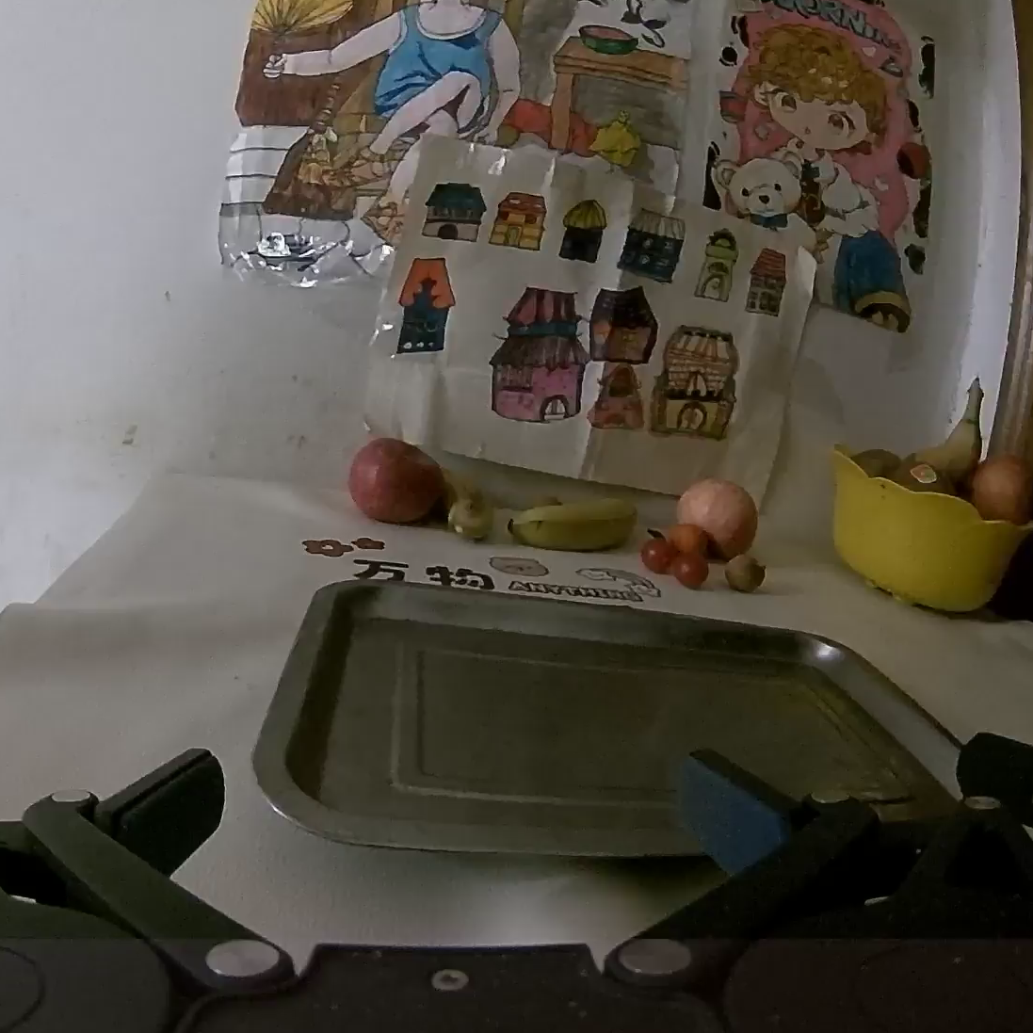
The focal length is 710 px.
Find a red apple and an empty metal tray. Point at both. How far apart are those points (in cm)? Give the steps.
Red apple: pixel (394, 481), depth ≈ 49.6 cm
Empty metal tray: pixel (340, 691), depth ≈ 28.3 cm
Gap in the image plane ≈ 11.6 cm
Depth gap = 49.6 - 28.3 = 21.3 cm
Distance = √(gap in the image plane² + depth gap²) = √(11.6² + 21.3²) = 24.3 cm
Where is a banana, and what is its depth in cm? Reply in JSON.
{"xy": [575, 524], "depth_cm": 50.5}
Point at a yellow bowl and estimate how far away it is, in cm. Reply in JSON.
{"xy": [914, 540], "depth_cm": 46.6}
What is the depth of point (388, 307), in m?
0.537
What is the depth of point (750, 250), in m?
0.532
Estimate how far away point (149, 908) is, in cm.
6.6
